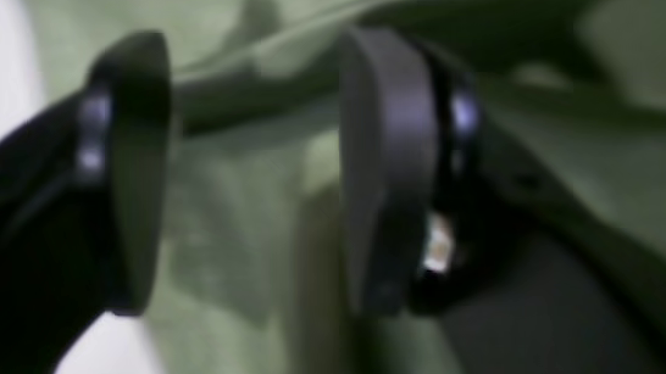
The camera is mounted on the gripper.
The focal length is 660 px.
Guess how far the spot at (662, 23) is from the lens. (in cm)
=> 12.2
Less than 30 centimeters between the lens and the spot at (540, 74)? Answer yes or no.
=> yes
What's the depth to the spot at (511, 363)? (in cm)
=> 8.5
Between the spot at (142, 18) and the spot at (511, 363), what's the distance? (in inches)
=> 5.6
